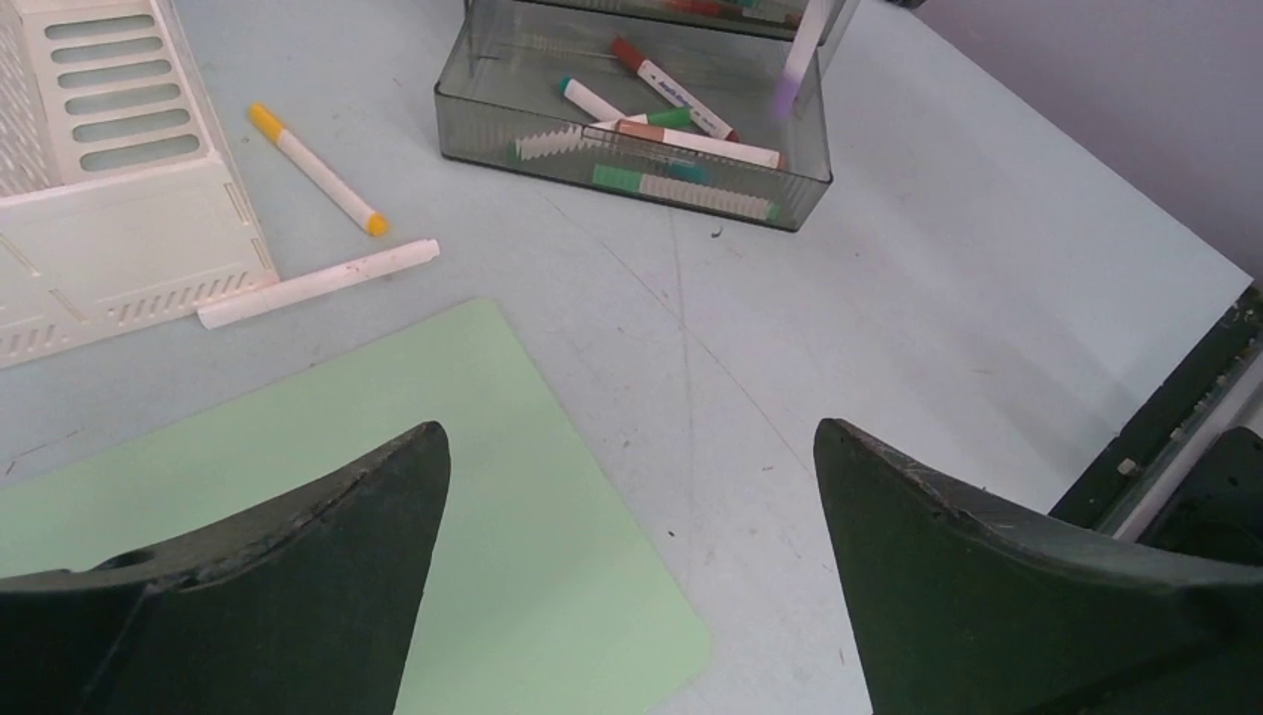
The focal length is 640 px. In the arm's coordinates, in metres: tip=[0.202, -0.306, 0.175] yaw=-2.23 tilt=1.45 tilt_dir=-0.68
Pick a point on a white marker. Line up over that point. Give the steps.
White marker: pixel (317, 283)
Spot straight below the gripper: (559, 592)
Gap right in the image ≈ -0.137 m
Gap up in the image ≈ 0.148 m
Image right, in the arm's axes = (cos(yaw), sin(yaw)) = (cos(-2.23), sin(-2.23)) = (-0.612, -0.790)
Image up, in the arm's axes = (-sin(yaw), cos(yaw)) = (0.790, -0.612)
Move = gap right * image right + gap up * image up = -0.137 * (-0.612, -0.790) + 0.148 * (0.790, -0.612) = (0.201, 0.018) m
Target = tip + move = (0.202, -0.306) + (0.201, 0.018) = (0.403, -0.288) m
Length of the move = sqrt(0.201^2 + 0.018^2) = 0.202 m
Lined up before the move (within 0.02 m)? 0.202 >= 0.02, so no
